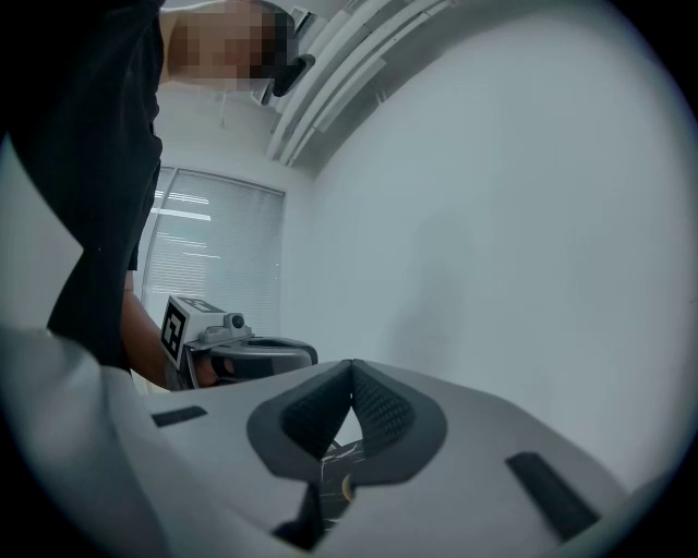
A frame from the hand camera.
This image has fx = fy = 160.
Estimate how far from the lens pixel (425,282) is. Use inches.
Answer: The depth is 25.5 in.
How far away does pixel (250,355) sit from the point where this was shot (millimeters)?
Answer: Roughly 127 mm.
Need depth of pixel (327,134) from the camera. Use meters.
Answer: Somewhere near 1.473 m.
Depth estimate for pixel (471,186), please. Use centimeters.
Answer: It's 49.6 cm away.
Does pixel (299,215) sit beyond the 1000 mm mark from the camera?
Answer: Yes
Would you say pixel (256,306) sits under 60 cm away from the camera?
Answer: No
